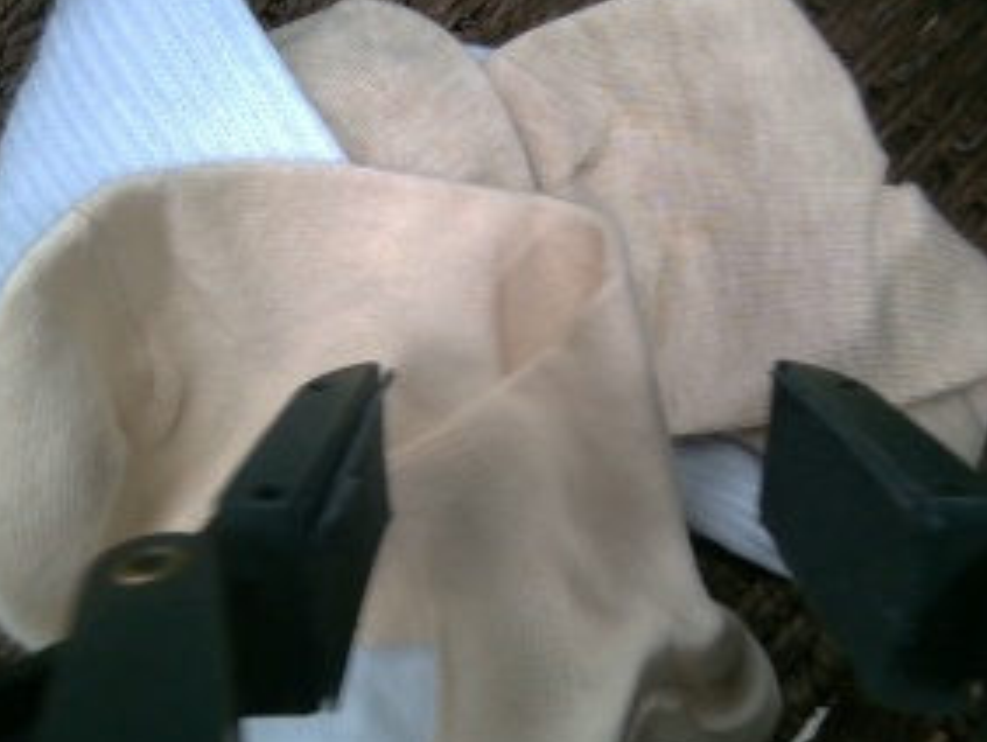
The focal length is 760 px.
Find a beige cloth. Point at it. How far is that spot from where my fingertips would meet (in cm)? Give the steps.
Where the fingertips would meet: at (569, 421), depth ≈ 11.4 cm
Beige cloth: at (568, 323), depth ≈ 11.2 cm
Forward = object depth - fingertip depth = 11.2 - 11.4 = -0.2 cm
Right of the fingertips ≈ 0.0 cm
Down from the fingertips ≈ -1.5 cm
Total distance = sqrt(forward^2 + right^2 + down^2) = sqrt((-0.2)^2 + 0.0^2 + (-1.5)^2) = 1.5 cm
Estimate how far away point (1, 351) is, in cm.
8.7
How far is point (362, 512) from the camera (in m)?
0.08
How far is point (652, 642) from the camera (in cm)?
11.2
